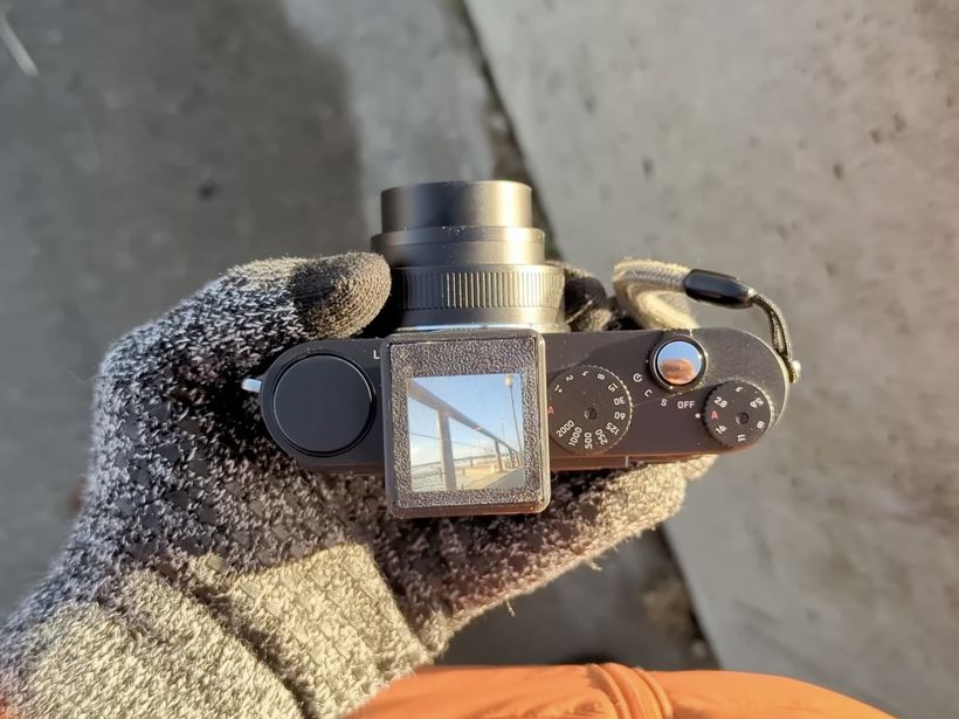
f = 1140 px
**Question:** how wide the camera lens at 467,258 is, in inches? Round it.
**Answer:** 2 in

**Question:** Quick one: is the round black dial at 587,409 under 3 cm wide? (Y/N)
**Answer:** Y

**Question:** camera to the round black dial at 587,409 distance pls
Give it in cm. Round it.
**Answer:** 27 cm

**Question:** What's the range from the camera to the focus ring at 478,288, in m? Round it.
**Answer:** 0.28 m

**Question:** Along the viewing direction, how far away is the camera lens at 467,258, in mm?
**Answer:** 282 mm

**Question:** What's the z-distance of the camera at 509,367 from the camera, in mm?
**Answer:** 265 mm

